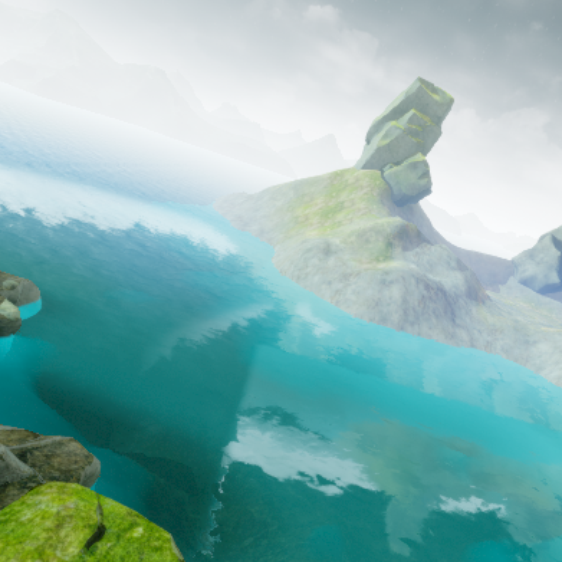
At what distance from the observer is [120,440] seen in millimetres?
27816

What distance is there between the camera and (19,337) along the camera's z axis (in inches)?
1046

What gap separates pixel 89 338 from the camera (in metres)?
35.2

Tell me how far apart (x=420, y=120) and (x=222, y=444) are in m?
55.7

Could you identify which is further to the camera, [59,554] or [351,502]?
[351,502]

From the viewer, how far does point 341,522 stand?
2254 centimetres

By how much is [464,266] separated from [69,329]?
128 ft

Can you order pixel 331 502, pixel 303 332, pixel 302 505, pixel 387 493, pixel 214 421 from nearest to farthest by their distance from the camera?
pixel 302 505
pixel 331 502
pixel 387 493
pixel 214 421
pixel 303 332

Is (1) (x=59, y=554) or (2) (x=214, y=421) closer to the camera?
(1) (x=59, y=554)

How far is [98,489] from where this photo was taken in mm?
16206

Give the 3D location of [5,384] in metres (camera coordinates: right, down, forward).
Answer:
(-11.78, 4.60, 20.41)

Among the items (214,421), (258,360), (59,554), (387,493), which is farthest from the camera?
(258,360)

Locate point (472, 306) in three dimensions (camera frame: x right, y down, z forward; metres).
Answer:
(19.61, 2.78, 45.62)

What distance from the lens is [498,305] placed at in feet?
168

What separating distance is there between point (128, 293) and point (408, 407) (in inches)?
994

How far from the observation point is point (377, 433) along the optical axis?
31.1m

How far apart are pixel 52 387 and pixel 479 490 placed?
26122mm

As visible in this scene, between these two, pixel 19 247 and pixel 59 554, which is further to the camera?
pixel 19 247

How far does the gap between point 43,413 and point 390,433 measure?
2159 centimetres

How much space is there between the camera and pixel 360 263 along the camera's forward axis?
4478cm

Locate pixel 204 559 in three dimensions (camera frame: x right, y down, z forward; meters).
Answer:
(-3.38, 12.34, 19.01)

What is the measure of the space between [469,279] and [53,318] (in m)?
40.2

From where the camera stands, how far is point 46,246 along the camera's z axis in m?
57.5
